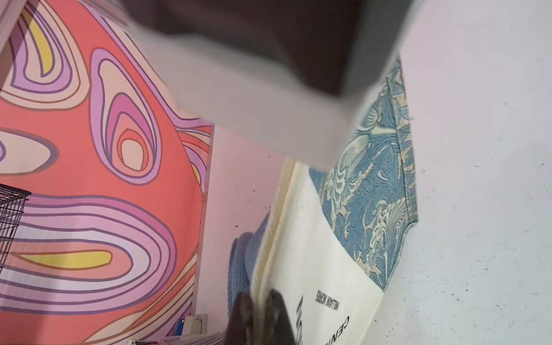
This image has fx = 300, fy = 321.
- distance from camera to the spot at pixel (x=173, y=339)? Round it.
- approx. 0.45 m
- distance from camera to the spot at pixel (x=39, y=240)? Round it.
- approx. 0.46 m
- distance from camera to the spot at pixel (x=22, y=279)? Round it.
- approx. 0.43 m
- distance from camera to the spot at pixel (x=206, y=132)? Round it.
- approx. 0.77 m
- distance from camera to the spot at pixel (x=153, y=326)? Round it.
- approx. 0.58 m
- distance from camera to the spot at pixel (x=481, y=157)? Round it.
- approx. 0.39 m
